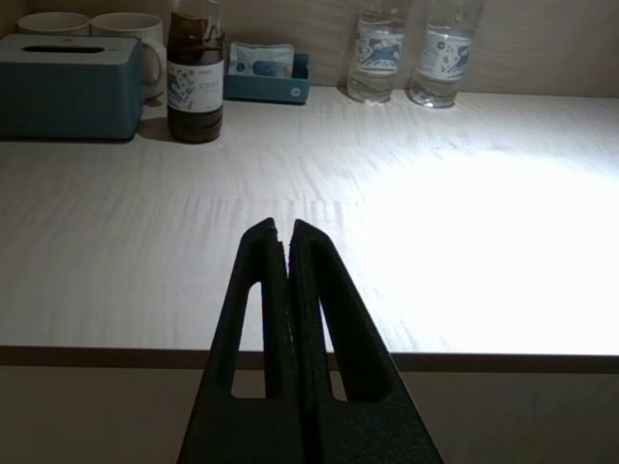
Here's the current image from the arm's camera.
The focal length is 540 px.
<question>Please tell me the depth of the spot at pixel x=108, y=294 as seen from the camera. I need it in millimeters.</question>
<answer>The depth is 398 mm.</answer>
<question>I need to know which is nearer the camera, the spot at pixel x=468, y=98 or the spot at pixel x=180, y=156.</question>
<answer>Should be the spot at pixel x=180, y=156.</answer>
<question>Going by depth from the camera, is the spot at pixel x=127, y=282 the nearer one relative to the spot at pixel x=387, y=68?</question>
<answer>Yes</answer>
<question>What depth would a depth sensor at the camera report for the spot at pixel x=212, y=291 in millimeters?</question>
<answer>It's 416 mm away.</answer>
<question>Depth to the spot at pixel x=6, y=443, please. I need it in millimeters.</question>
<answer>About 394 mm from the camera.</answer>
